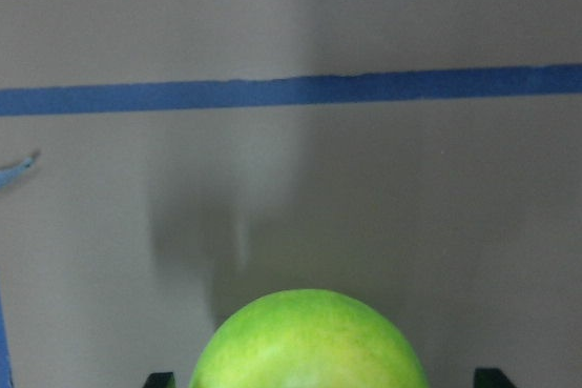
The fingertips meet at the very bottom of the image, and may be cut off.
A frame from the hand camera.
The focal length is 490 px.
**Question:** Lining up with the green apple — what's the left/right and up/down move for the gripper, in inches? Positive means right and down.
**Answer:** [-0.2, -0.4]

